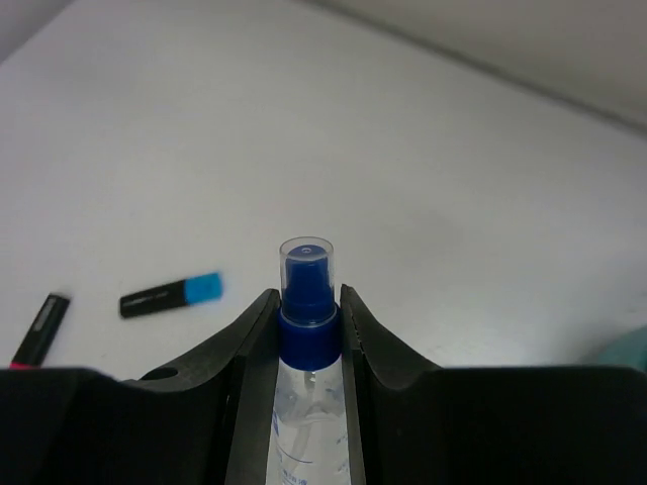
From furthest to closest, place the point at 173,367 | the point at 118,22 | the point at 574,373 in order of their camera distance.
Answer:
the point at 118,22 → the point at 173,367 → the point at 574,373

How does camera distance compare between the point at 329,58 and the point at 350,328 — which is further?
the point at 329,58

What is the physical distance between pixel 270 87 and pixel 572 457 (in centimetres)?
50.6

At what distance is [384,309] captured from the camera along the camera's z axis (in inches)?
14.29

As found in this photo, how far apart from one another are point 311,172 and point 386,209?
9.1 centimetres

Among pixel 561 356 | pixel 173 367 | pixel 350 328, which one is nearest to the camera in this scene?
pixel 173 367

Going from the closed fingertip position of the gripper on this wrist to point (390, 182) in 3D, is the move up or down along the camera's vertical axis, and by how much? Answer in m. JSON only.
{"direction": "up", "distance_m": 0.084}

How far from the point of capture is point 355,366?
7.9cm

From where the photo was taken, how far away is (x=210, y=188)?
0.439 m

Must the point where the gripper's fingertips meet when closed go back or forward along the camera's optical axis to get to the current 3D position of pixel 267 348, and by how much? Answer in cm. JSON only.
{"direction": "back", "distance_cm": 4.2}

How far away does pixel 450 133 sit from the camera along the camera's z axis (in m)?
0.423

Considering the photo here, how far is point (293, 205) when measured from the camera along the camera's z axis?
0.416m

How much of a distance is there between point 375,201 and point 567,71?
0.244m

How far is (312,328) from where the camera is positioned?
0.128 metres

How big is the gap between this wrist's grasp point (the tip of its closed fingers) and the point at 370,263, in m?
0.237

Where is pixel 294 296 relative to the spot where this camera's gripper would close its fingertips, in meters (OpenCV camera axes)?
(-0.005, -0.003, -0.020)

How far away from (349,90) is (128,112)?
27.9cm

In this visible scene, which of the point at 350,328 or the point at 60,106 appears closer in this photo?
the point at 350,328

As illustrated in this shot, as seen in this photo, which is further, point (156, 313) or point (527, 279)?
point (156, 313)

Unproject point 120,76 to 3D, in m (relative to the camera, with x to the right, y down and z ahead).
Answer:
(-0.273, -0.226, 0.528)

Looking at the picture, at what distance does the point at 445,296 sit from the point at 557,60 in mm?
277

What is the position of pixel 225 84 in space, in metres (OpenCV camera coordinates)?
(-0.124, -0.200, 0.495)

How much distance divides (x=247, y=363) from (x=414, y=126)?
1.307 feet

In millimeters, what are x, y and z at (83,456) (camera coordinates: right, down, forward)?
(-21, 18, 34)

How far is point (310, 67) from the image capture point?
0.486 meters

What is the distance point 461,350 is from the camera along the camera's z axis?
1.117ft

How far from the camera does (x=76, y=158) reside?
0.485 meters
